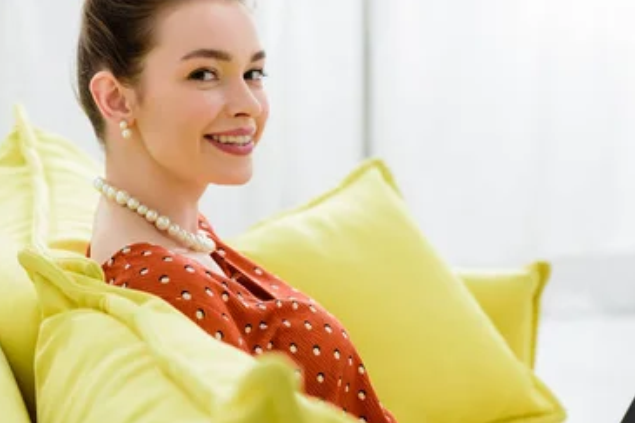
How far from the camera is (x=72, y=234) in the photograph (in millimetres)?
1712

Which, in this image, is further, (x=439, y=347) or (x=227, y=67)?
(x=439, y=347)

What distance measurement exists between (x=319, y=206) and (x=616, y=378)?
1.52 m

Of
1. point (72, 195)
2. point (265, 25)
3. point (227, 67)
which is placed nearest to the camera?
point (227, 67)

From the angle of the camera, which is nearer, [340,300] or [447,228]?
[340,300]

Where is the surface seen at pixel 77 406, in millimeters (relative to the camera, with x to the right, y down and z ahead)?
(-171, 139, 1011)

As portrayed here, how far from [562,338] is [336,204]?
1888mm

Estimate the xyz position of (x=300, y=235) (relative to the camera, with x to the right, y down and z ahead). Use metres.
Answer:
(-0.03, 0.04, 2.07)

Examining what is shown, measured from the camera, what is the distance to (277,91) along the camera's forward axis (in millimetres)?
3994

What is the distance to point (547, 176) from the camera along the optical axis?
13.7ft

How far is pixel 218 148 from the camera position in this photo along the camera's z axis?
60.9 inches

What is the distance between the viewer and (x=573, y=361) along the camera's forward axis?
3.62 m

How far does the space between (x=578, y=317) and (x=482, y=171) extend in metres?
0.52

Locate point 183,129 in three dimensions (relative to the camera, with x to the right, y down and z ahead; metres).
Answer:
(-0.14, -0.09, 1.53)

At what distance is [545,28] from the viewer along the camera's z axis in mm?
4108

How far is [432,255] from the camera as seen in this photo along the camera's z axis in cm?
213

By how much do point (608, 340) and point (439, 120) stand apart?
802 mm

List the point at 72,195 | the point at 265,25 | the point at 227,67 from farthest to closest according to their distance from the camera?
the point at 265,25 → the point at 72,195 → the point at 227,67

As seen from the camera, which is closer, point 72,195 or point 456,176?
point 72,195

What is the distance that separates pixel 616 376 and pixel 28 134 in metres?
1.91

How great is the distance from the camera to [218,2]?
1556 mm

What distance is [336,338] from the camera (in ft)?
4.88

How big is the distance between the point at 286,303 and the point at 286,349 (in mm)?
64
